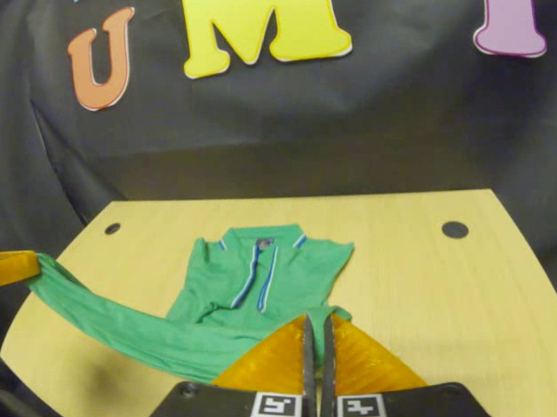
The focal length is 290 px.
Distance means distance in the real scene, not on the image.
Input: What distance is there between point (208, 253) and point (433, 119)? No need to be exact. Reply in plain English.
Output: Around 20 inches.
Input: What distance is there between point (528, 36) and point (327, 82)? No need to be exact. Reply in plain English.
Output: Around 16 inches.
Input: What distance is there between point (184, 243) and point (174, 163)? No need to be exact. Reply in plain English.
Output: Around 9 inches.
